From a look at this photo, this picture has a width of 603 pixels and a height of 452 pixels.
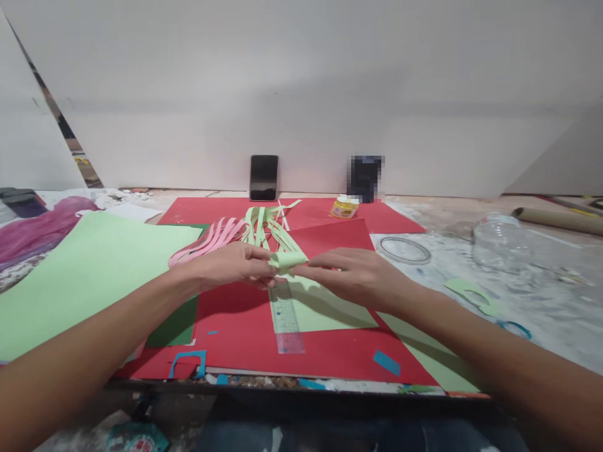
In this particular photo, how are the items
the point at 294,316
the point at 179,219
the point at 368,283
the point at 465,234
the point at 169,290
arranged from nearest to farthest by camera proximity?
the point at 169,290
the point at 368,283
the point at 294,316
the point at 179,219
the point at 465,234

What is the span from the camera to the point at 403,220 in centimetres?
55.3

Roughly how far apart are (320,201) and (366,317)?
396 millimetres

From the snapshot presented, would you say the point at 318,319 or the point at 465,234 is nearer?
the point at 318,319

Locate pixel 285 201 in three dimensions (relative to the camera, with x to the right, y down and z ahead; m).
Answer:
(-0.051, -0.096, 0.585)

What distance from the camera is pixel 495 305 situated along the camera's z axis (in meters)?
0.360

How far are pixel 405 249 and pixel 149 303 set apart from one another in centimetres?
43.9

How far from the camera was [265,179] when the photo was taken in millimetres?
542

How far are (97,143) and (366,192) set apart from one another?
756mm

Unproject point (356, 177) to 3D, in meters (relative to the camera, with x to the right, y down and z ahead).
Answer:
(0.136, -0.172, 0.582)

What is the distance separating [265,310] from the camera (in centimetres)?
26.5

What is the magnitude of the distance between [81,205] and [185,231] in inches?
10.19

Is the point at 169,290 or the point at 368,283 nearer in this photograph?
the point at 169,290

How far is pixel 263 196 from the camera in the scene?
550 millimetres

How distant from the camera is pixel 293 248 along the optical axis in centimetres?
37.5

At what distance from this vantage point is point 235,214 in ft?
1.610

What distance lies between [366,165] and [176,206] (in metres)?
0.523

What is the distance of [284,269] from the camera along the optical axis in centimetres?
26.5

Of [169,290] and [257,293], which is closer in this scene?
[169,290]

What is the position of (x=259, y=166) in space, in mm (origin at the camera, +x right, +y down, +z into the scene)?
(-113, -214, 521)

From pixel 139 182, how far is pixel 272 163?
42.6 centimetres

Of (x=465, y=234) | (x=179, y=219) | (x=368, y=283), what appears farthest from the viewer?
(x=465, y=234)

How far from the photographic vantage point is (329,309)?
0.945ft
